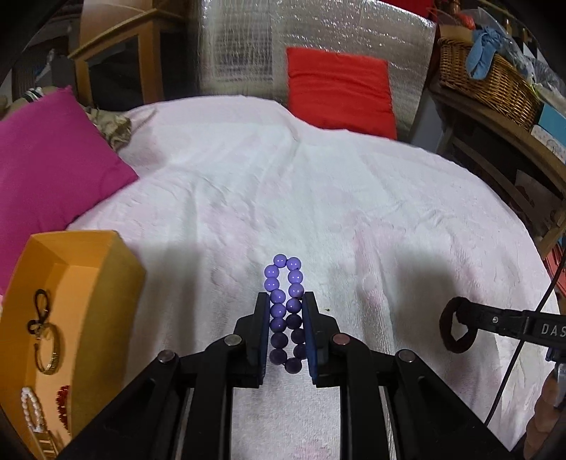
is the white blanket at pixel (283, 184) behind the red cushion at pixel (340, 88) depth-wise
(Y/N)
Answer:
N
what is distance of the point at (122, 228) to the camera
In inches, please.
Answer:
9.2 inches
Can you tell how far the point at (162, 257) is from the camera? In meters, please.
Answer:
0.202 meters
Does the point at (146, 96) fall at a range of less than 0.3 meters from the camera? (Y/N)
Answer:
N
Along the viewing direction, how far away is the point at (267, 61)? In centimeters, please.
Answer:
64.1 centimeters
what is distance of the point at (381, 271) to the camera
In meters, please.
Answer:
0.205 meters
